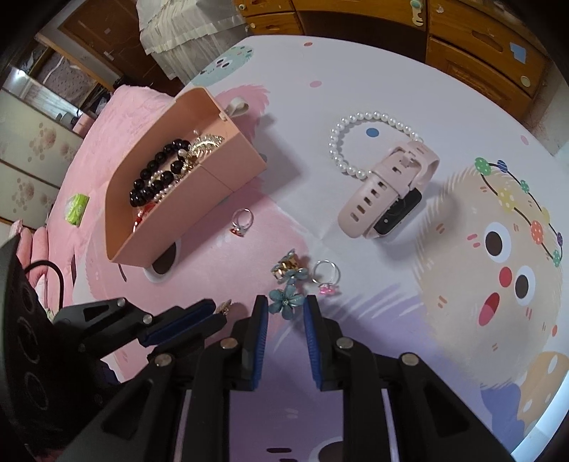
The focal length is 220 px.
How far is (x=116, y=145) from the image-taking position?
0.606 m

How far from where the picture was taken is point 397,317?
118mm

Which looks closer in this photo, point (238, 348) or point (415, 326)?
point (238, 348)

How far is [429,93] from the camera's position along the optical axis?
136mm

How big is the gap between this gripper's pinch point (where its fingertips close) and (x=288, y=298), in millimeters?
9

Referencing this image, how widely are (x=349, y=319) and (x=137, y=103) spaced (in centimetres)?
110.9

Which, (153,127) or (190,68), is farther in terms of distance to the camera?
(190,68)

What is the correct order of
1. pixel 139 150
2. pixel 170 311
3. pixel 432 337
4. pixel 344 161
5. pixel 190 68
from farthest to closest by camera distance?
pixel 190 68
pixel 139 150
pixel 344 161
pixel 170 311
pixel 432 337

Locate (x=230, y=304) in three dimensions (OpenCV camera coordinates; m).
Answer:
(-0.042, 0.045, 0.158)

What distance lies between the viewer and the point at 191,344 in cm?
11.5

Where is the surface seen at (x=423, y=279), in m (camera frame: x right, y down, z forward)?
(0.088, 0.022, 0.117)

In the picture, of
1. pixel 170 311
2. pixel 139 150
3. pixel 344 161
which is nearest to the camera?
pixel 170 311

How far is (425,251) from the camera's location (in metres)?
0.120

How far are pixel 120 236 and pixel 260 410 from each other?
8.87 inches

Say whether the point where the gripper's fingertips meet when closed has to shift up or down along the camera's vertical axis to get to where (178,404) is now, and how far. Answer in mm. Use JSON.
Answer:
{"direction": "down", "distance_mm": 20}

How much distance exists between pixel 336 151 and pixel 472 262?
128 mm

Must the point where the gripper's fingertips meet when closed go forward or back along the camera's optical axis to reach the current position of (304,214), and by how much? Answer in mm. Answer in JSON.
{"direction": "forward", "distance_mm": 24}

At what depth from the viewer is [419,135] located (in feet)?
0.440

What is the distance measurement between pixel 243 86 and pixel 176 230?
0.637ft

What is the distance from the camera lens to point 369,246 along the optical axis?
0.438 ft

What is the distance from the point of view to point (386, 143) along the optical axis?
0.469ft

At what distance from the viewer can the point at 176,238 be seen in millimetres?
188

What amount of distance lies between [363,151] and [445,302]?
0.123 meters

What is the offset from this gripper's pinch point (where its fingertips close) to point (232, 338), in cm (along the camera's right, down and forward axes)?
(-2.3, 0.1, -4.8)

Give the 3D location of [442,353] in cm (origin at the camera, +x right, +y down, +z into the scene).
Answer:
(10.3, 7.1, 10.1)

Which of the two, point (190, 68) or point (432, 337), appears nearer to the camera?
point (432, 337)

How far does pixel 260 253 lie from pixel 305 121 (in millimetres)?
123
